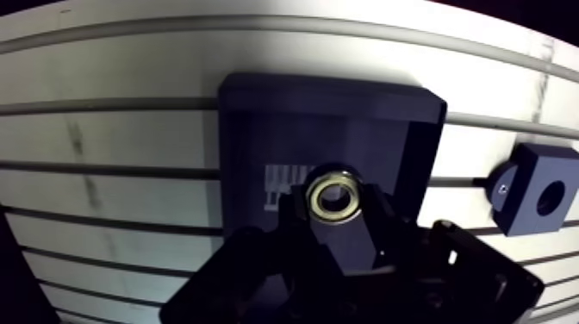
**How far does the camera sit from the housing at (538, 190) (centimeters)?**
19.8 cm

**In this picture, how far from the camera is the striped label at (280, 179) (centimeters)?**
21.4 cm

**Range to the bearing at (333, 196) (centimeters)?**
18.9 cm

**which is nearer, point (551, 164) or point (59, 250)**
Point (551, 164)

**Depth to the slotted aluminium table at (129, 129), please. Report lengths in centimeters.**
20.5 cm

